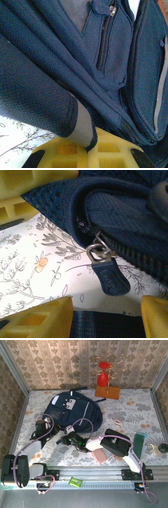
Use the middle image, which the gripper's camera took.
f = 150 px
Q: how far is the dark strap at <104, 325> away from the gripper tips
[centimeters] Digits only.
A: 2.2
